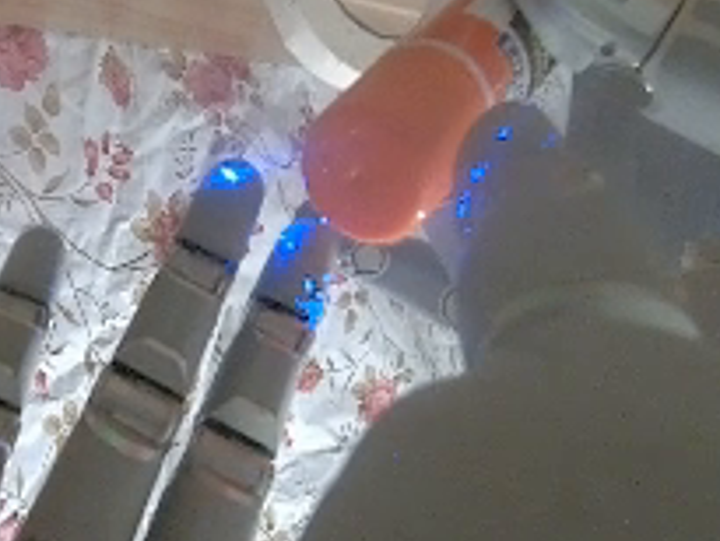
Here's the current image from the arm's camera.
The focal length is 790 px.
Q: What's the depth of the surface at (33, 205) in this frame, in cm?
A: 60.2
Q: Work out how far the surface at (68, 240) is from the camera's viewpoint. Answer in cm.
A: 62.2
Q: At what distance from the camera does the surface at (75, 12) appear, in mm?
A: 595
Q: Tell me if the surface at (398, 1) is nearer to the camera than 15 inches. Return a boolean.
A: false
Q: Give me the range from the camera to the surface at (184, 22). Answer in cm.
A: 66.3
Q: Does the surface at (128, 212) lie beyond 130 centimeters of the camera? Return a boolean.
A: false
